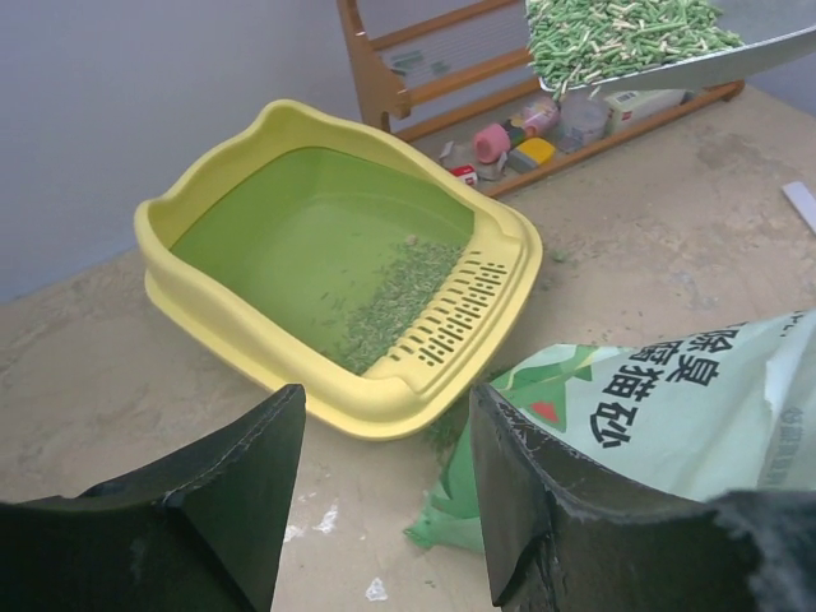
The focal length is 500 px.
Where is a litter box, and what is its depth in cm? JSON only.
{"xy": [273, 239], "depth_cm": 62.4}
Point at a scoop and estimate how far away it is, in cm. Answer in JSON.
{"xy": [766, 24], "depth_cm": 18.9}
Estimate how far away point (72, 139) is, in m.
0.557
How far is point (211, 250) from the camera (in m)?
0.565
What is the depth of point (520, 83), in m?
0.748
